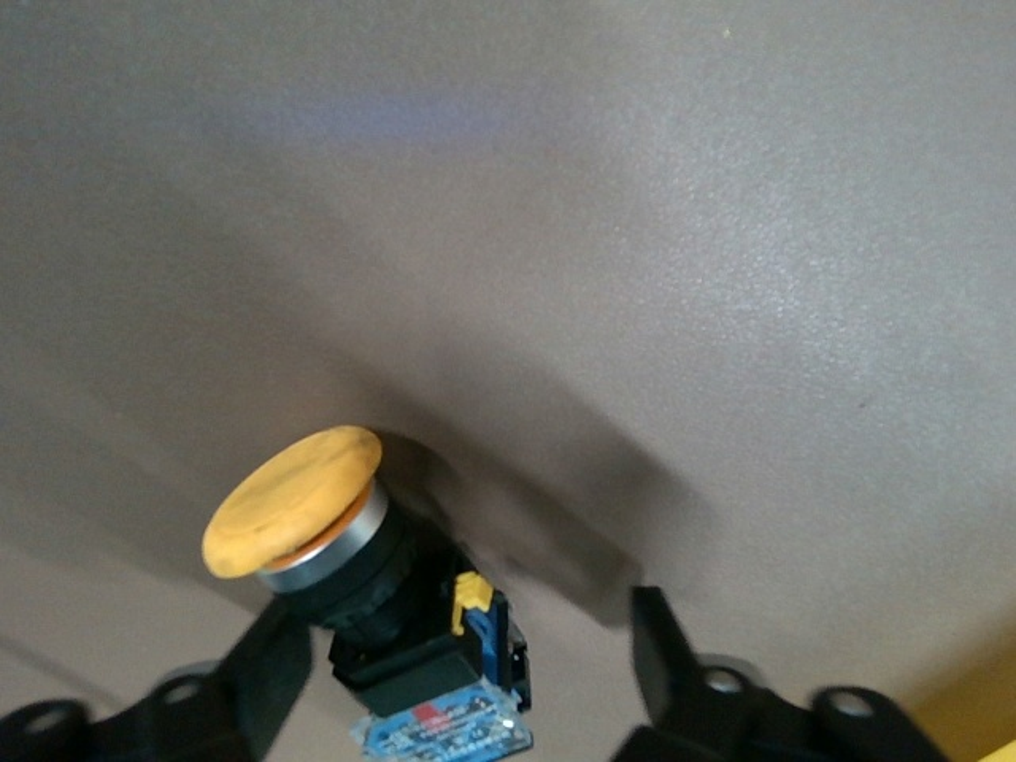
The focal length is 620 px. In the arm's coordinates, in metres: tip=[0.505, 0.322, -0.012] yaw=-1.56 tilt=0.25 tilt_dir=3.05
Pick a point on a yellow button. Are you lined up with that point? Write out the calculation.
Yellow button: pixel (305, 488)
Spot straight below the gripper: (471, 607)
Gap right in the picture ≈ -0.025 m
Gap up in the picture ≈ 0.056 m
Picture right, in the arm's axes = (cos(yaw), sin(yaw)) = (cos(-1.56), sin(-1.56)) = (0.011, -1.000)
Picture up, in the arm's axes = (-sin(yaw), cos(yaw)) = (1.000, 0.011)
Move = gap right × picture right + gap up × picture up = -0.025 × (0.011, -1.000) + 0.056 × (1.000, 0.011) = (0.056, 0.026) m
Goal = tip + move = (0.505, 0.322) + (0.056, 0.026) = (0.561, 0.348) m
Distance to move = √(0.056² + 0.026²) = 0.062 m
Lined up (within 0.02 m)? 0.062 ≥ 0.02, so no
